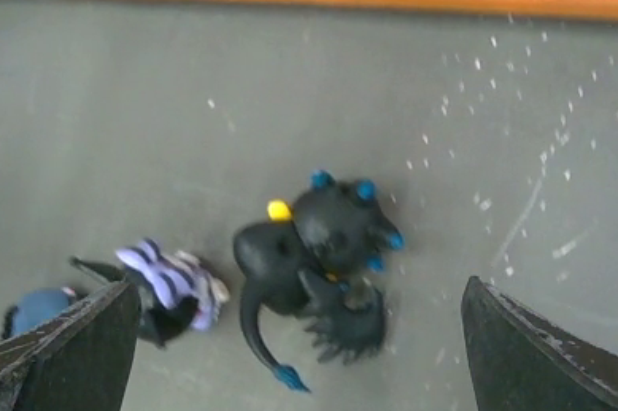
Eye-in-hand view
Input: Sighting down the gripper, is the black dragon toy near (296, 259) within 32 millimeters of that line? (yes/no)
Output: no
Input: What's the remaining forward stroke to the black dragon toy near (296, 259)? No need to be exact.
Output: about 6 centimeters
